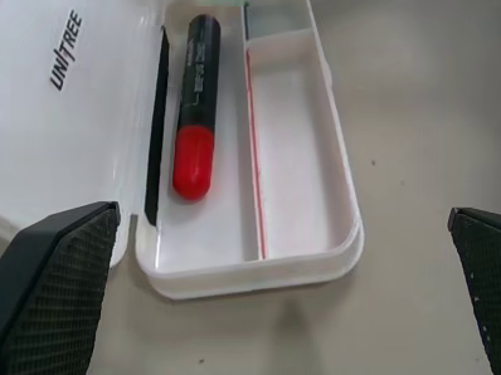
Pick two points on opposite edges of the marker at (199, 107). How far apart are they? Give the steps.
Physical size: about 1.6 cm
Edge pixels: (180, 106), (215, 109)
Size in pixels = sqrt((215 - 180)^2 + (109 - 106)^2) = 35 px
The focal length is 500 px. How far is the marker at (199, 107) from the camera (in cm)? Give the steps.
Distance = focal length * physical size / size in pixels = 500 * 1.6 / 35 = 22.9 cm
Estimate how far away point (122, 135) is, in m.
0.218
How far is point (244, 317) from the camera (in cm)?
17.5
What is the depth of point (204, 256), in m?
0.194
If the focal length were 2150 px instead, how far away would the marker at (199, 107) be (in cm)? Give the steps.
Distance = focal length * physical size / size in pixels = 2150 * 1.6 / 35 = 98.3 cm
